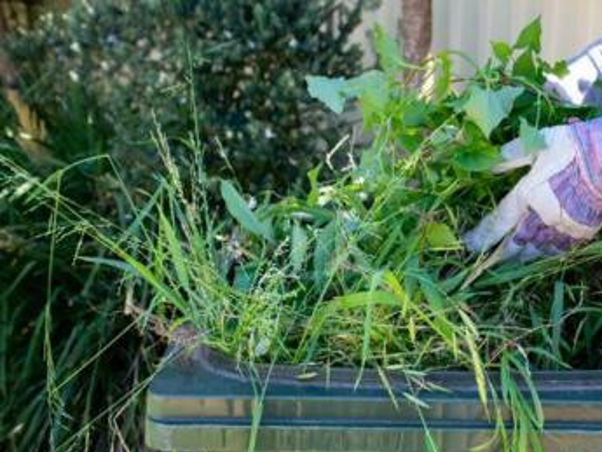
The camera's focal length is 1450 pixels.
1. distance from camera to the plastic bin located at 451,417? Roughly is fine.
1.4 m
